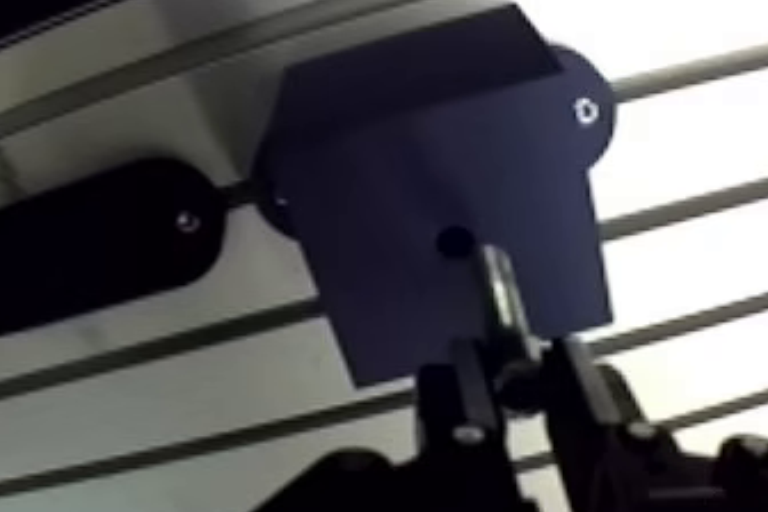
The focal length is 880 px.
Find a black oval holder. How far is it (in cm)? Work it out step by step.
Location: (83, 243)
Edges: (73, 181), (109, 307)
Span in pixels = √((109 - 73)² + (307 - 181)²) = 131 px
True span ≈ 4.5 cm
Distance from the camera = focal length × true span / span in pixels = 880 × 4.5 / 131 = 30.2 cm
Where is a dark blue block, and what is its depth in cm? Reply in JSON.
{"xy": [426, 193], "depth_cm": 21.3}
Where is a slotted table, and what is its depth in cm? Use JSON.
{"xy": [766, 147], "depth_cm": 28.0}
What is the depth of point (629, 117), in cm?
27.6
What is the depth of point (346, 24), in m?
0.260
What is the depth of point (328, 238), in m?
0.218
